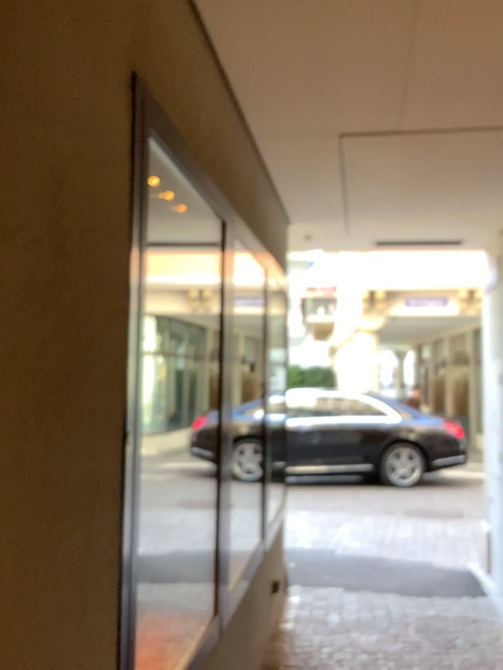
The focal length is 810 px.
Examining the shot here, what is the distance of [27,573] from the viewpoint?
1.27 meters

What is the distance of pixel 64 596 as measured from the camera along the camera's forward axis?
1426mm

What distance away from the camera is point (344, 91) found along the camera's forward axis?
3050 millimetres

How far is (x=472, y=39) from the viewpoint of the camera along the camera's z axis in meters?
2.55

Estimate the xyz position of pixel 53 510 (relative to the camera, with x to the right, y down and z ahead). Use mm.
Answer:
(-333, 294, 1370)

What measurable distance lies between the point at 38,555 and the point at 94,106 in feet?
2.72

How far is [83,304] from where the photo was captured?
59.1 inches

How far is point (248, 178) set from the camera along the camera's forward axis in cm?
357

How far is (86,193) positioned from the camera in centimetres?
152

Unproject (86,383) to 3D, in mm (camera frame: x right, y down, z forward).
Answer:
(-309, 91, 1530)

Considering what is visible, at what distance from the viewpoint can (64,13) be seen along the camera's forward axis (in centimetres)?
139

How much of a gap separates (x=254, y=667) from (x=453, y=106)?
263 centimetres

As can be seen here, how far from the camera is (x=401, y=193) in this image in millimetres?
4867

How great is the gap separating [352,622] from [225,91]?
321cm

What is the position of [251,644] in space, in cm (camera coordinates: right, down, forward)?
(0, 143, 376)
